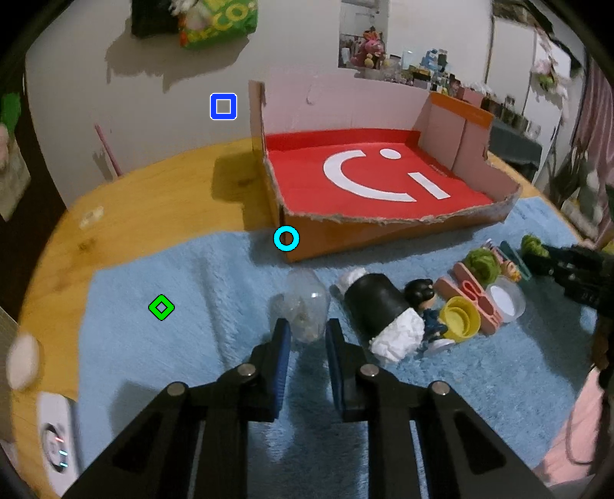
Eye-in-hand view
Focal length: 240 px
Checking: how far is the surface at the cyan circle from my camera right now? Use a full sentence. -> The camera is separated from the surface at the cyan circle by 139 mm.
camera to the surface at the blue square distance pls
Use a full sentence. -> The picture puts the surface at the blue square at a depth of 878 mm.
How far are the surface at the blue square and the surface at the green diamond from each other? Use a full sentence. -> The distance of the surface at the blue square from the surface at the green diamond is about 1092 mm.
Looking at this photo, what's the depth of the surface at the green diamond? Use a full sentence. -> The range from the camera to the surface at the green diamond is 148 mm.
